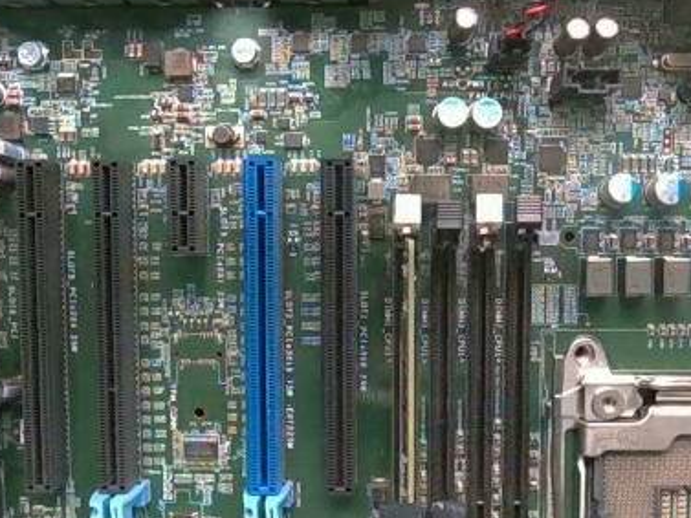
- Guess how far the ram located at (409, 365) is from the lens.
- 7.7 inches.
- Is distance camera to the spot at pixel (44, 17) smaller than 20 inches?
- Yes.
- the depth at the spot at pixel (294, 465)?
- 7.9 inches.
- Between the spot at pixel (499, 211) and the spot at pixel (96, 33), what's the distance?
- 4.7 inches.
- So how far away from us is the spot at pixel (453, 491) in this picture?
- 7.7 inches.
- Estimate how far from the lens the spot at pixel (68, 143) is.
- 8.0 inches.
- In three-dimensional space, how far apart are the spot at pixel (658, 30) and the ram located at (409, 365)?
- 4.5 inches.
